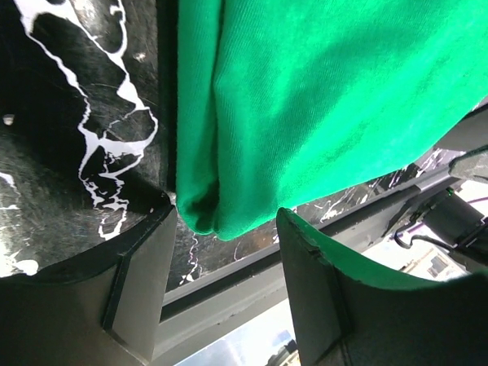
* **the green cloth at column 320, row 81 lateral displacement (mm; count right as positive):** +36
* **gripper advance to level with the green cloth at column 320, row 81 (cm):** 2.0
